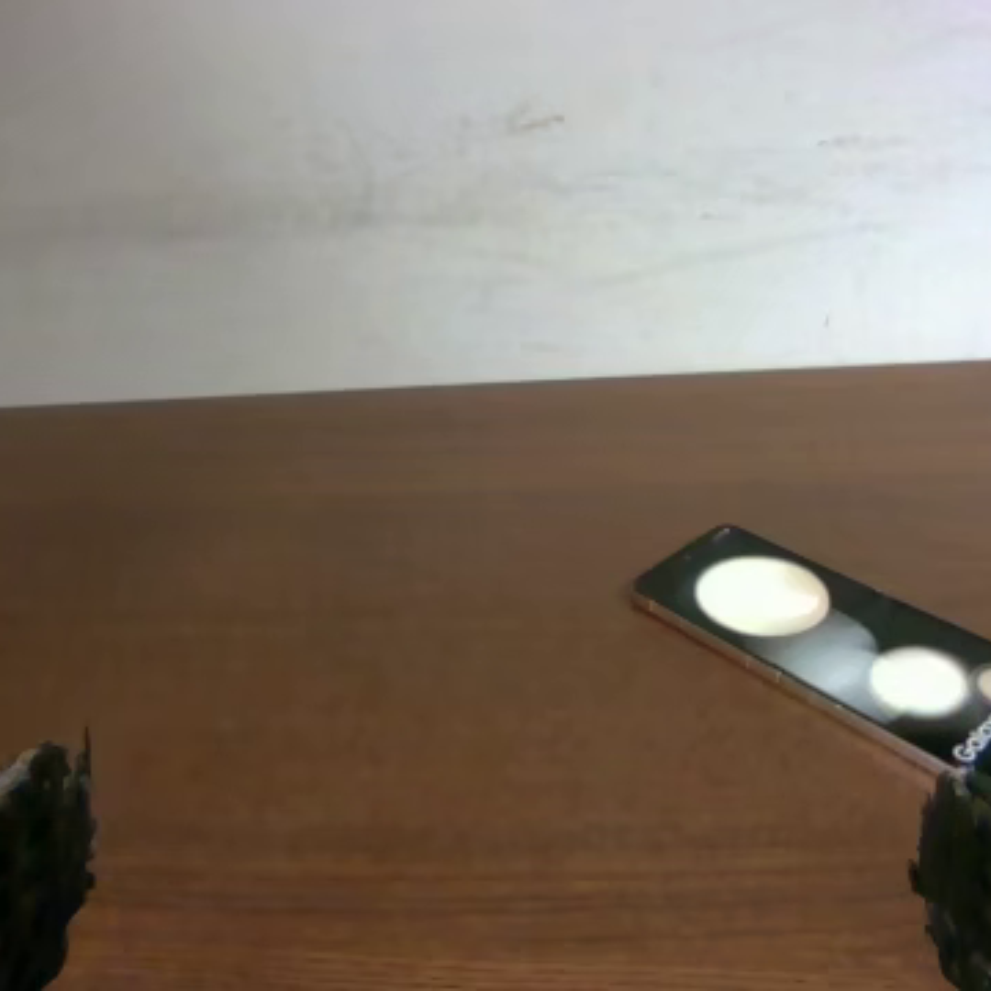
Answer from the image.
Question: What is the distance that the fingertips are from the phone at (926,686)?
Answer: roughly 293 millimeters

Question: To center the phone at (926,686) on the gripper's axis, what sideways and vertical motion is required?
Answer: right: 155 millimeters; down: 143 millimeters

